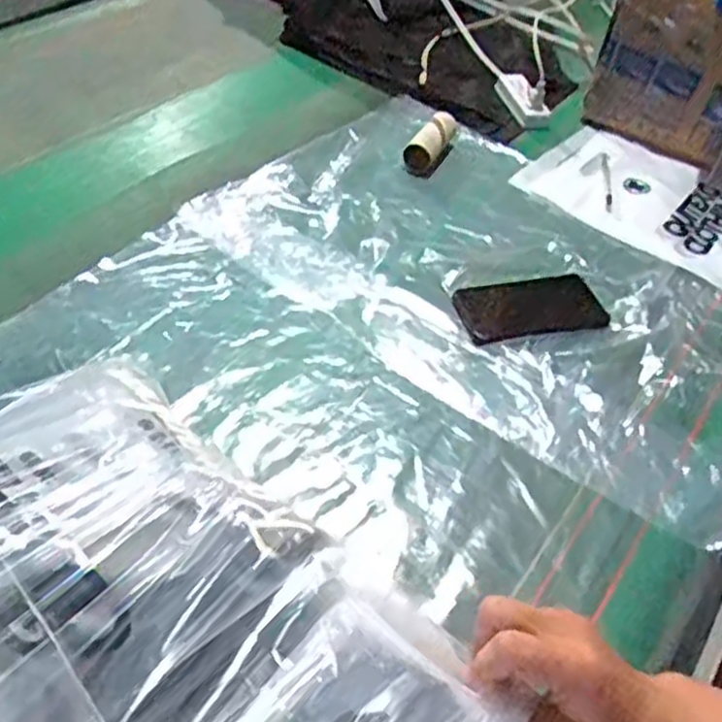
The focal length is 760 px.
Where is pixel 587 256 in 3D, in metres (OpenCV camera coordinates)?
(0.272, -0.125, 0.909)

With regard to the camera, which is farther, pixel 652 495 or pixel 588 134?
pixel 588 134

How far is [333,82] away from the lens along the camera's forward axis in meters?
1.177

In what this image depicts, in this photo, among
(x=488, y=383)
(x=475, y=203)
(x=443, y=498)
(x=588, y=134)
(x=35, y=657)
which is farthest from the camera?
(x=588, y=134)

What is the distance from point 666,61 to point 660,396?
1.637 feet

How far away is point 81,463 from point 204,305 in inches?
15.36

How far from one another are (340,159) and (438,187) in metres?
0.138

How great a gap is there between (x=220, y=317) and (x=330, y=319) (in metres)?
0.116

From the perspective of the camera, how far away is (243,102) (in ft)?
3.582

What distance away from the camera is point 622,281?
0.886m

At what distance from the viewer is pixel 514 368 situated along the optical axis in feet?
2.570

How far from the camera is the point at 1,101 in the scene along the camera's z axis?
3.425 ft

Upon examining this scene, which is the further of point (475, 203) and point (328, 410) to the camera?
point (475, 203)

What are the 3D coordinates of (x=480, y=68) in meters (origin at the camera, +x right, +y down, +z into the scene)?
(0.190, -0.463, 1.199)

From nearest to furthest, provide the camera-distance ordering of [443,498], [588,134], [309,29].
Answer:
[443,498] → [588,134] → [309,29]

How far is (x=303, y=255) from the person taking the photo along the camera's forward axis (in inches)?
34.33

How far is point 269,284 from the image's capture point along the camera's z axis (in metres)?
0.839

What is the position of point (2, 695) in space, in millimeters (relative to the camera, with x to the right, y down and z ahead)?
(-161, 150, 341)

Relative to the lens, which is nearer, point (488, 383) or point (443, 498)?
point (443, 498)

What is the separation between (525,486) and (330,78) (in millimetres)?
774

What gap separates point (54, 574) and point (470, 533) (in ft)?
1.212

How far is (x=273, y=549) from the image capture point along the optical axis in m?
0.423

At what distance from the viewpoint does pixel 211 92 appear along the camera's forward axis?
3.617 ft
